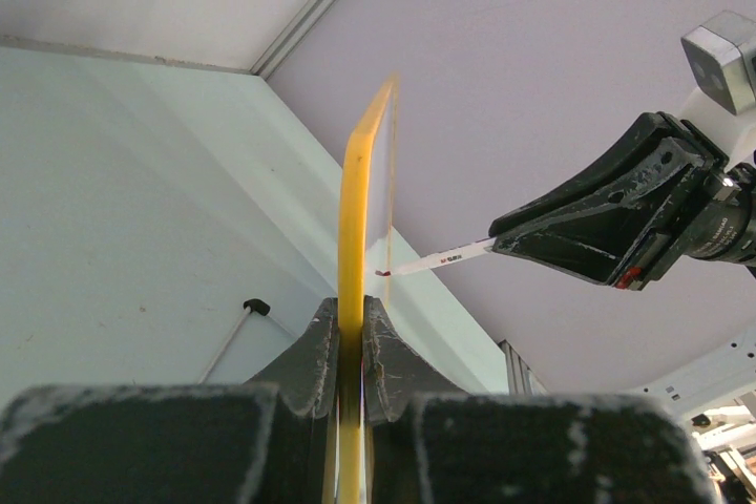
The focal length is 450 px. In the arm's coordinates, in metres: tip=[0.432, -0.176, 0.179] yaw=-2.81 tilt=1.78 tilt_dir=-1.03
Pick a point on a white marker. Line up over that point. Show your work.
White marker: pixel (480, 247)
Spot straight below the gripper: below the image
Gap right in the image: about 0.114 m
Gap up in the image: about 0.156 m
Image right, in the arm's axes = (cos(yaw), sin(yaw)) = (cos(-2.81), sin(-2.81)) = (-0.946, -0.326)
Image up, in the arm's axes = (-sin(yaw), cos(yaw)) = (0.326, -0.946)
Move = gap right * image right + gap up * image up = 0.114 * (-0.946, -0.326) + 0.156 * (0.326, -0.946) = (-0.057, -0.185) m
Goal = tip + move = (0.432, -0.176) + (-0.057, -0.185) = (0.375, -0.361) m
Distance to move = sqrt((-0.057)^2 + (-0.185)^2) = 0.194 m
Lined up before moving (within 0.02 m)? 0.194 >= 0.02, so no
